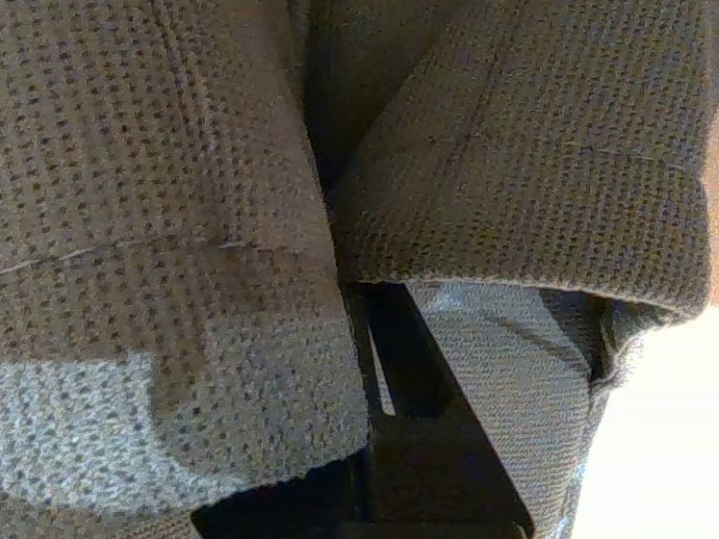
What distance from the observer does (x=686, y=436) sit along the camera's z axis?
0.218 metres

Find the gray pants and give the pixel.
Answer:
[65, 185]

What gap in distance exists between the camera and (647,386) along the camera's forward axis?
21.4 centimetres

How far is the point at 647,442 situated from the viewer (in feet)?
0.692

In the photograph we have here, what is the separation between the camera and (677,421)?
8.52 inches

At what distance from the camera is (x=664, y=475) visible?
0.697ft

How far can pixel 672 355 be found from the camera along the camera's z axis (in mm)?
220

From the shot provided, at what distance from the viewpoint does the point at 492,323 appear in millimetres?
142
